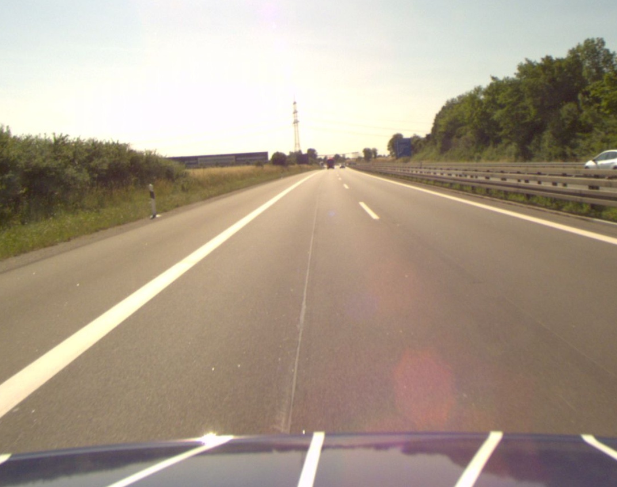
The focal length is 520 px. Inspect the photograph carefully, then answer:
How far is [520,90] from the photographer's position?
64997 millimetres

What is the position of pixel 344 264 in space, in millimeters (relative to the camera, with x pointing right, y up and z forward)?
(598, -307, 8706)

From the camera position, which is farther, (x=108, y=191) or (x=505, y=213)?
(x=108, y=191)

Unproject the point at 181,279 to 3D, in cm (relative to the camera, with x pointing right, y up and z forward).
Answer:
(-190, -49, 807)

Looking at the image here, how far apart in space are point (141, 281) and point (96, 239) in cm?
607

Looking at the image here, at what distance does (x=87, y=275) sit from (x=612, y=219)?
34.6ft

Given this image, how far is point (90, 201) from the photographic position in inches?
764

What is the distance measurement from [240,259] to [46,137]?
12766mm

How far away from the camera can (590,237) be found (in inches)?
406

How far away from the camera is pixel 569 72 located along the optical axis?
2096 inches

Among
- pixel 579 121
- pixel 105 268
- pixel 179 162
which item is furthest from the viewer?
pixel 579 121

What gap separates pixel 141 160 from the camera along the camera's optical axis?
27.7m

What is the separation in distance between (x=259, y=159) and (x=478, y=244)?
7025cm

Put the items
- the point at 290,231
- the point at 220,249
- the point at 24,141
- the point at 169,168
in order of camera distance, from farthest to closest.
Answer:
1. the point at 169,168
2. the point at 24,141
3. the point at 290,231
4. the point at 220,249

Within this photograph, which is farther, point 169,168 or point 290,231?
point 169,168

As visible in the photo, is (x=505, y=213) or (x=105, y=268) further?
(x=505, y=213)

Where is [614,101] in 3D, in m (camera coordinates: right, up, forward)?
(26.24, 12.19, 43.05)

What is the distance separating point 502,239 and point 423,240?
1579 mm

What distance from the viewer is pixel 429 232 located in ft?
38.7

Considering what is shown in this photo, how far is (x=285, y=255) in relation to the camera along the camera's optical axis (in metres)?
9.75

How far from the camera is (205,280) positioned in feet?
25.8

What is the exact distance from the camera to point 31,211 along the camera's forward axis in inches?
614

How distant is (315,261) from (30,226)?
9975 mm
